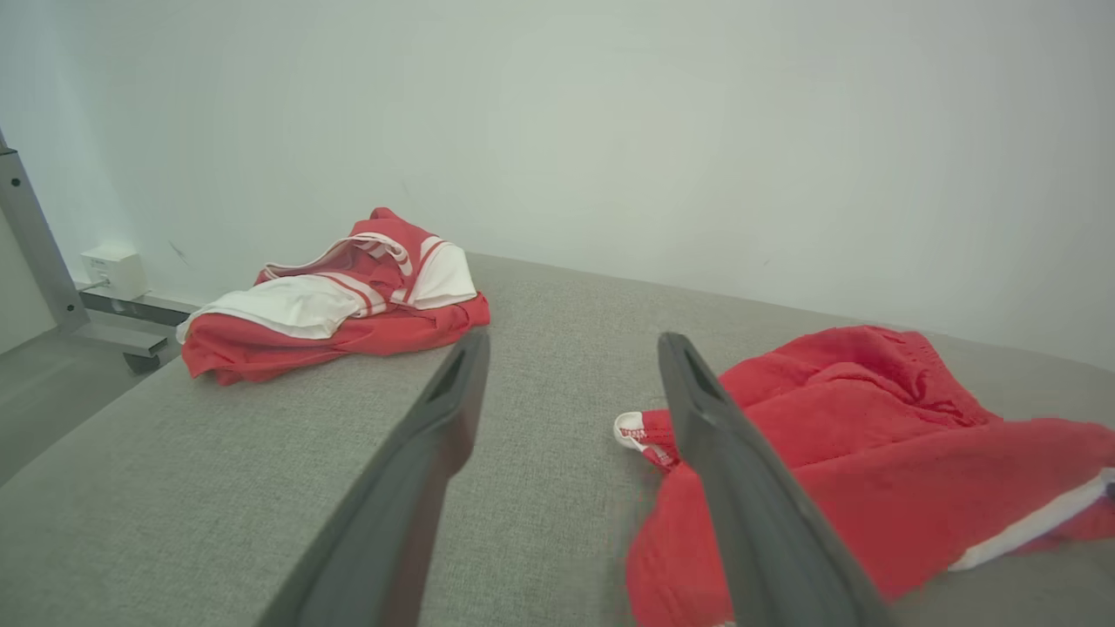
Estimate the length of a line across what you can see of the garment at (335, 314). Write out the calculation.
Real size ≈ 20.6 cm
Edge pixels: (216, 374), (462, 251)
Apparent size = sqrt((462 - 216)^2 + (374 - 251)^2) = 275 px
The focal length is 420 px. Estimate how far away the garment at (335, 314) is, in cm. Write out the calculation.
Depth = focal length * real size / apparent size = 420 * 20.6 / 275 = 31.5 cm
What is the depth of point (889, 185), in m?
0.598
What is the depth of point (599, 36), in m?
0.560
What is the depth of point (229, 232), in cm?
75.1
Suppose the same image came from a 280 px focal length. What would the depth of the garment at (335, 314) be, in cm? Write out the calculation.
Depth = focal length * real size / apparent size = 280 * 20.6 / 275 = 21.0 cm
